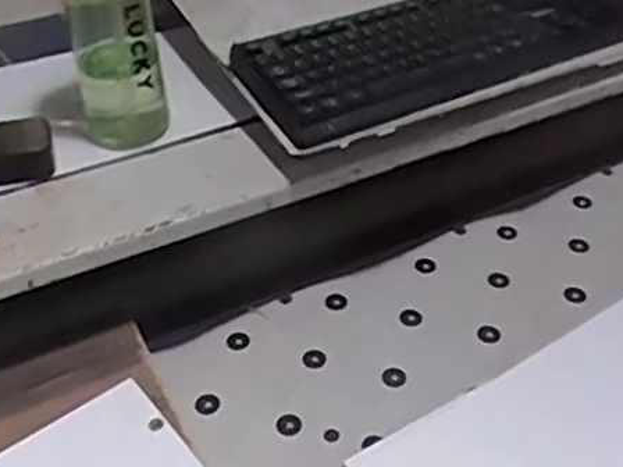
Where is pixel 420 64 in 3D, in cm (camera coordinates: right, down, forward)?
(10.0, -15.4, 72.5)

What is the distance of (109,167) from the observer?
27.21 inches

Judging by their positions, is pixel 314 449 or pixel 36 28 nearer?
pixel 314 449

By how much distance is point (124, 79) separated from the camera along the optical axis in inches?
26.42

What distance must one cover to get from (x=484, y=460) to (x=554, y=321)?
140 mm

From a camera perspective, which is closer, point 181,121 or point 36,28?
point 181,121

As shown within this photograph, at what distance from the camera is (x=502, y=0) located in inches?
31.67

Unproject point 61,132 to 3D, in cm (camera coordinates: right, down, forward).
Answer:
(-23.1, -9.3, 73.6)

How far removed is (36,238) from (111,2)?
0.205 metres

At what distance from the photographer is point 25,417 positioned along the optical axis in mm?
638

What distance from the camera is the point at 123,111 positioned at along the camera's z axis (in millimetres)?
691

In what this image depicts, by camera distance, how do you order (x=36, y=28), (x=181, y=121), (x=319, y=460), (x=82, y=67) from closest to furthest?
(x=319, y=460) → (x=82, y=67) → (x=181, y=121) → (x=36, y=28)

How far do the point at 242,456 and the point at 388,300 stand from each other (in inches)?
8.11

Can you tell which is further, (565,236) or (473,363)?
(565,236)

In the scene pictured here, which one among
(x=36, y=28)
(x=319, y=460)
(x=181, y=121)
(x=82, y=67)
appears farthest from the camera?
(x=36, y=28)

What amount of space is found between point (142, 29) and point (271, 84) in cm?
11.6

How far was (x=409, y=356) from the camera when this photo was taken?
2.247 ft

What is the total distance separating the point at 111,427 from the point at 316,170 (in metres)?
0.265

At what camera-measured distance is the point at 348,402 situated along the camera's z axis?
657 millimetres

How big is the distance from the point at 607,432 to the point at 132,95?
19.94 inches

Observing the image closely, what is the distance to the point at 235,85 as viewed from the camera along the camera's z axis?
719 millimetres

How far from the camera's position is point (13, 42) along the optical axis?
0.897 metres

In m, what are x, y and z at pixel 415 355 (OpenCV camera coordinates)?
(0.090, 0.105, 0.687)
